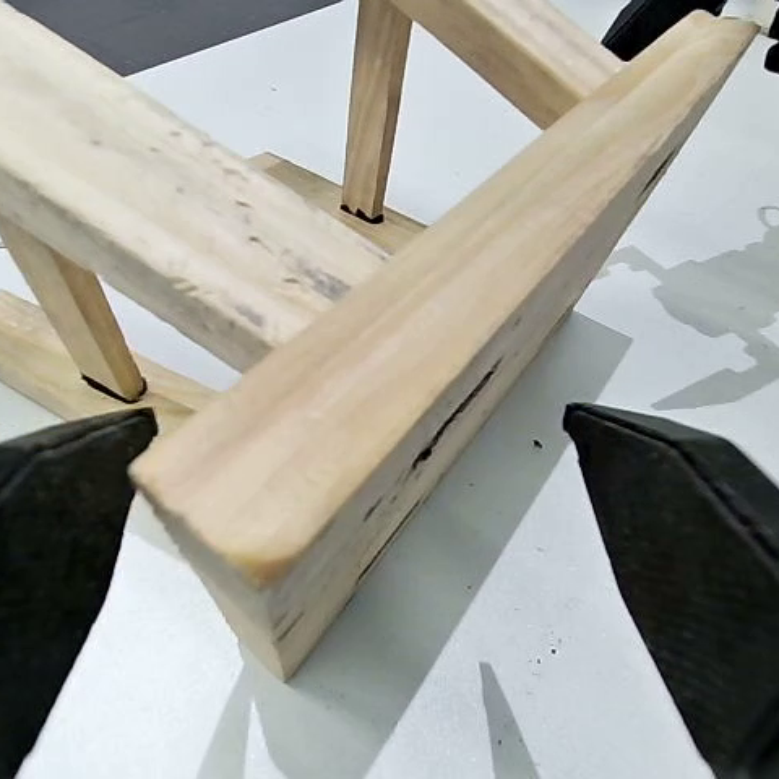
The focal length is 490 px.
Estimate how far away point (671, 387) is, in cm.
25.0
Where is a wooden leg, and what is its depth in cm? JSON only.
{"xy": [385, 28], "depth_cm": 21.4}
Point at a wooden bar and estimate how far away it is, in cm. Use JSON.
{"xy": [521, 44], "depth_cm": 17.0}
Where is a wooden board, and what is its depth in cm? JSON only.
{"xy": [132, 193], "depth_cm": 10.3}
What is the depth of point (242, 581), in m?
0.061
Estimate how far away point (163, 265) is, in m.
0.096
